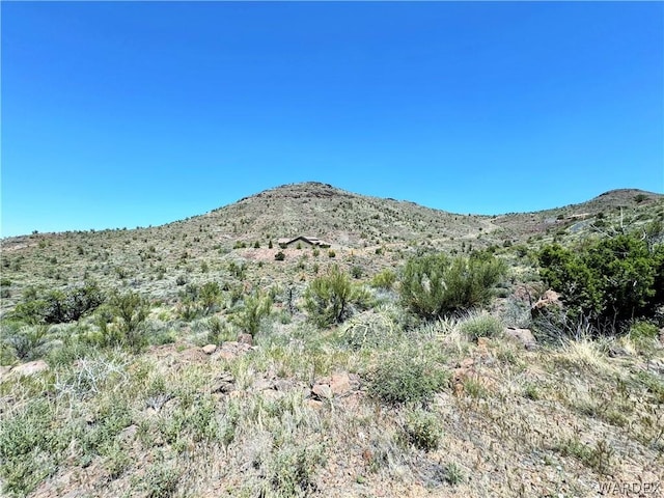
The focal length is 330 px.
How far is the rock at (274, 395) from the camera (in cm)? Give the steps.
Opposite edges: (262, 394), (284, 394)
Real size ≈ 26.8 cm
Apparent size = 284 − 262 = 22 px
Depth = focal length × real size ÷ apparent size = 330 × 26.8 ÷ 22 = 402.0 cm
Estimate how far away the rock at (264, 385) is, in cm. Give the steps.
Opposite edges: (253, 386), (274, 384)
Real size ≈ 27.8 cm
Apparent size = √((274 − 253)² + (386 − 384)²) = 21 px
Depth = focal length × real size ÷ apparent size = 330 × 27.8 ÷ 21 = 436.9 cm
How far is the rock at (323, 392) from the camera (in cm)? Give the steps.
Opposite edges: (311, 391), (332, 391)
Real size ≈ 25.0 cm
Apparent size = 332 − 311 = 21 px
Depth = focal length × real size ÷ apparent size = 330 × 25.0 ÷ 21 = 392.9 cm
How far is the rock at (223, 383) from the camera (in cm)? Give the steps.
Opposite edges: (212, 386), (234, 386)
Real size ≈ 28.8 cm
Apparent size = 234 − 212 = 22 px
Depth = focal length × real size ÷ apparent size = 330 × 28.8 ÷ 22 = 432.0 cm
